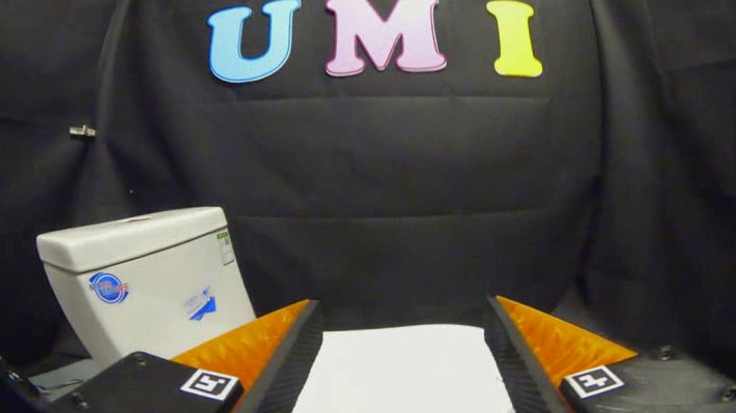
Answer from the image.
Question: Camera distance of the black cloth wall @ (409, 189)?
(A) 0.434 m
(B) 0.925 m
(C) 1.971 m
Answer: B

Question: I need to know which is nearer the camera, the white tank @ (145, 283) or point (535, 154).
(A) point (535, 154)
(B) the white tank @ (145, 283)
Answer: B

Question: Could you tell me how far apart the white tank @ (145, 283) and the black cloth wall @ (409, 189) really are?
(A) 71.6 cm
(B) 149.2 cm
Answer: A

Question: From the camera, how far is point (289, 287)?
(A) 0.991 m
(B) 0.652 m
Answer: A

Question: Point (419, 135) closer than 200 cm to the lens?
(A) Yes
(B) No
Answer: A

